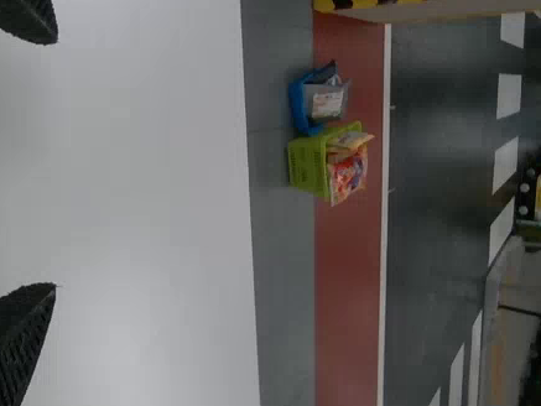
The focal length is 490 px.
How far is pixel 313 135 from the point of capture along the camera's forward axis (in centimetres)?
200.0

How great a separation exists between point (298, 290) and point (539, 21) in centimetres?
827.4

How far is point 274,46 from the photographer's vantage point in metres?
1.821

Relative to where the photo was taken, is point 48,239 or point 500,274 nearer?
point 48,239

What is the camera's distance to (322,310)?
2.435 m

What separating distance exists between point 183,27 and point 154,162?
0.097 metres

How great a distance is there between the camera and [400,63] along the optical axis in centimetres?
298.5

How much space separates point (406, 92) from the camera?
3.146 m

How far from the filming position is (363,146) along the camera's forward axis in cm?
199.1

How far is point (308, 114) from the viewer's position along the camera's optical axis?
1.968 m

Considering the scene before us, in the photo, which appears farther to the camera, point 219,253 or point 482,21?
point 482,21

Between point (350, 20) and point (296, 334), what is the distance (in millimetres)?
1518

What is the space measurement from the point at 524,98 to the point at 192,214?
8348mm

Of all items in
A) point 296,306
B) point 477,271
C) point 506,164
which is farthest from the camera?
point 506,164

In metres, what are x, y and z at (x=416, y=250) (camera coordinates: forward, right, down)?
(3.662, 1.070, 0.345)

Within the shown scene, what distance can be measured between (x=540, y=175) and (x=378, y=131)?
251.87 inches

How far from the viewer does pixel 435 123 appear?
3753 mm

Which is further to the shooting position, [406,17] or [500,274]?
[500,274]

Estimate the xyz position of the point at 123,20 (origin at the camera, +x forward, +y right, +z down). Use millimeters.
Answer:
(286, -90, -112)

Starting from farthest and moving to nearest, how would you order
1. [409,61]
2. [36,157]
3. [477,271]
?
[477,271]
[409,61]
[36,157]

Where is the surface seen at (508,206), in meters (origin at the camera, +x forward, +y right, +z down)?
(7.129, 3.405, 0.036)

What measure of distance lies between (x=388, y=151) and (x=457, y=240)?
7.032ft

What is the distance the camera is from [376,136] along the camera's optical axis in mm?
2790
